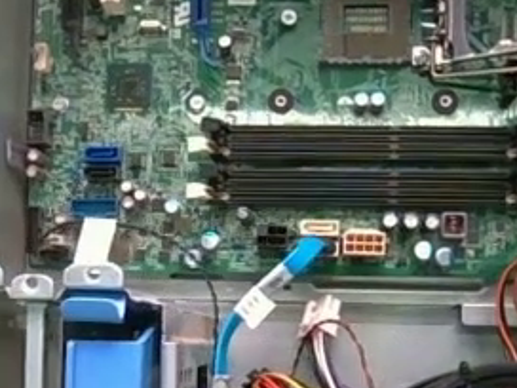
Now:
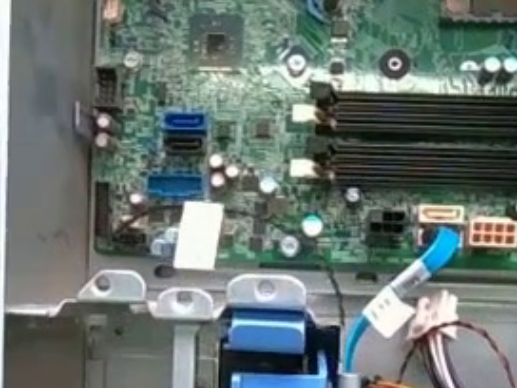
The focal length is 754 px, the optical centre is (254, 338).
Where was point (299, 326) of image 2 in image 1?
[118, 302]
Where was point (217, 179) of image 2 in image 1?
[127, 202]
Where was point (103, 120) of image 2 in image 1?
[32, 154]
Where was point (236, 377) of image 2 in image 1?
[71, 344]
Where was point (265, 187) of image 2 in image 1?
[169, 208]
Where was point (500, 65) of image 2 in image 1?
[368, 99]
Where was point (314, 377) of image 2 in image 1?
[133, 343]
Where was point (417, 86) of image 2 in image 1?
[300, 119]
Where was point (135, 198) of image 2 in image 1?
[60, 219]
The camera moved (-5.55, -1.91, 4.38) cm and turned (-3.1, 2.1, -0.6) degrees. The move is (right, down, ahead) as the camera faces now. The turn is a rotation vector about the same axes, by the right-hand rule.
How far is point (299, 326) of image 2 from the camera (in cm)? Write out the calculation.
Match in image 1: (118, 302)
Lens distortion: small
With the camera's turn undone = (118, 302) rotated by (3.1, -2.1, 0.6) degrees = (89, 259)
Parallax in x = 89 - 299 = -210 px
Pixels from centre = 89 - 254 = -165 px
Depth = (focal length * move right - pixels from centre * move ahead) / parallax = (754 * (-5.55) - (-165) * 4.38) / (-210) = (-4184.7 - (-722.7)) / (-210) = -3462 / (-210) = 16.5 cm
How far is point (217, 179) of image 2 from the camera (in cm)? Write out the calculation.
Match in image 1: (127, 202)
Lens distortion: small
With the camera's turn undone = (127, 202) rotated by (3.1, -2.1, 0.6) degrees = (98, 157)
Parallax in x = 98 - 217 = -119 px
Pixels from centre = 98 - 254 = -156 px
Depth = (focal length * move right - pixels from centre * move ahead) / parallax = (754 * (-5.55) - (-156) * 4.38) / (-119) = (-4184.7 - (-683.28)) / (-119) = -3501.42 / (-119) = 29.4 cm
